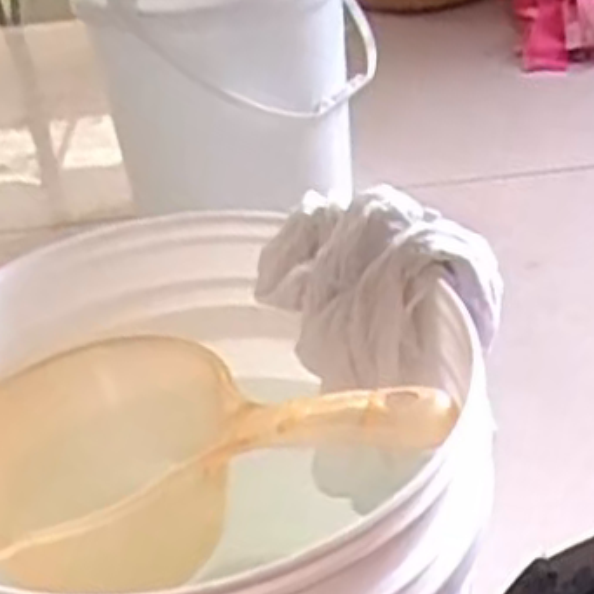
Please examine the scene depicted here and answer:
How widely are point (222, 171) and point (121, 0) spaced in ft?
0.650

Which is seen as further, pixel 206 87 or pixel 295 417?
pixel 206 87

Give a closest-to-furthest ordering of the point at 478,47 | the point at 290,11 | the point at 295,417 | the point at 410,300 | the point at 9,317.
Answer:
the point at 295,417 < the point at 410,300 < the point at 9,317 < the point at 290,11 < the point at 478,47

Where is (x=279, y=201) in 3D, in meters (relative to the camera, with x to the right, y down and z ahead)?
(-0.018, -0.102, 1.223)

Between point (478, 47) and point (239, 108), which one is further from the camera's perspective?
point (478, 47)

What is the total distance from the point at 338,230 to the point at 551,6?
962 mm

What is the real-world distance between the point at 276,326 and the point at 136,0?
1.652 feet

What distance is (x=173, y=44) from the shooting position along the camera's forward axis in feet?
3.491

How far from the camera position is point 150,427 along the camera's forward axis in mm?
642

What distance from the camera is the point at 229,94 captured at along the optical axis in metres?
1.095

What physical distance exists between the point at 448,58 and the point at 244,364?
32.23 inches

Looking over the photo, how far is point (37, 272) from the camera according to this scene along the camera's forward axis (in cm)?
64.9

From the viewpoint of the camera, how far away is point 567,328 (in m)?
1.090

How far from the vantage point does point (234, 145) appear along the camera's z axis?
3.792 feet

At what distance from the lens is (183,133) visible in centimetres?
115.3

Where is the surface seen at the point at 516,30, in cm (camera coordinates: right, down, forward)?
(28.1, -34.0, 146.0)

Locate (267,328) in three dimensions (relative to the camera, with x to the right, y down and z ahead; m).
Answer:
(-0.018, 0.019, 0.684)

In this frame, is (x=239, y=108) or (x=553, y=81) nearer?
(x=239, y=108)

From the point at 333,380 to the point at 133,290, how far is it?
5.51 inches

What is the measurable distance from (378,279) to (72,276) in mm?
189

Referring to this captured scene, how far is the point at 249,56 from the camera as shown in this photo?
105.5 cm

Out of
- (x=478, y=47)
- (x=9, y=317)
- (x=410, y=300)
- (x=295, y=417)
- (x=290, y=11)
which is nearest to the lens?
(x=295, y=417)

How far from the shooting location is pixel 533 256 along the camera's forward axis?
118.1cm
